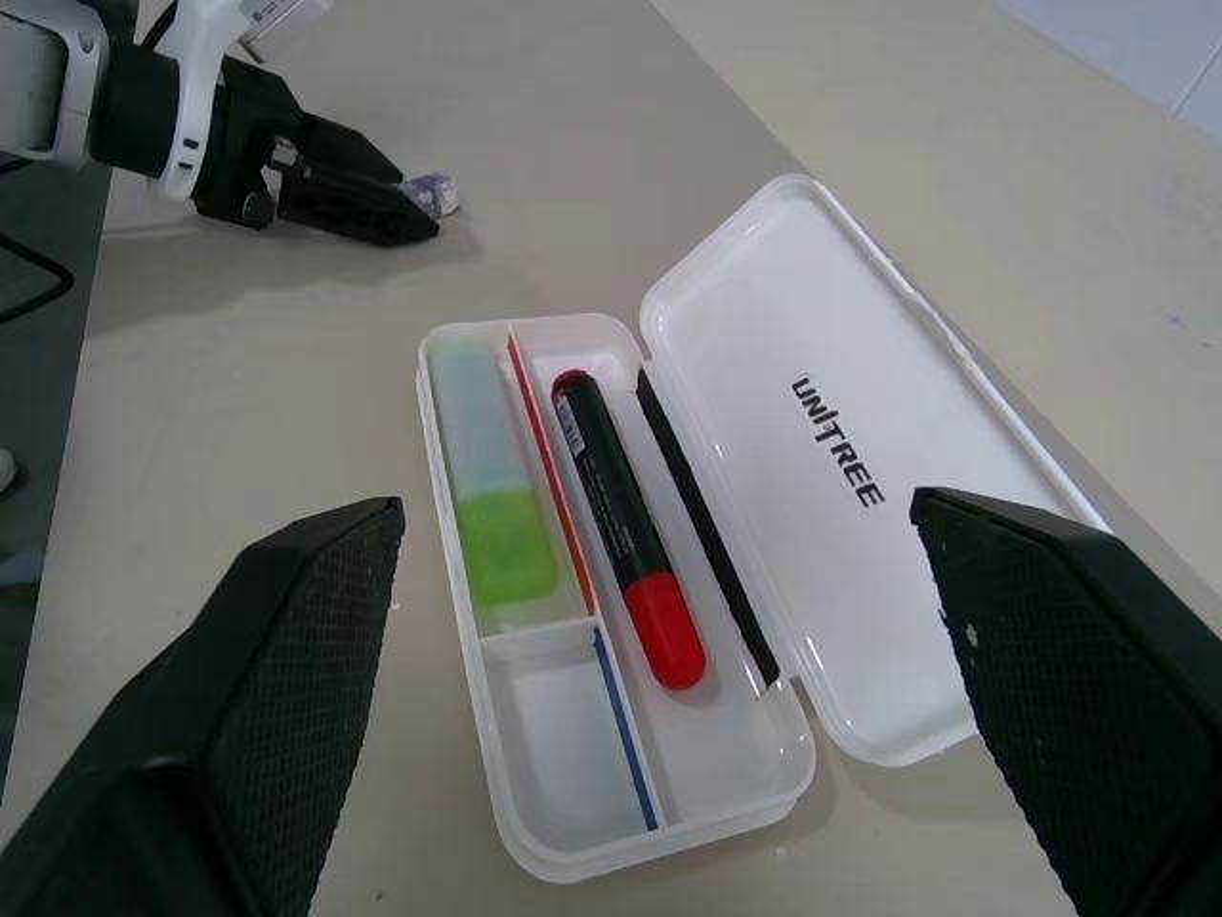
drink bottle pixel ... Not in the image.
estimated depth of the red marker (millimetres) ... 245
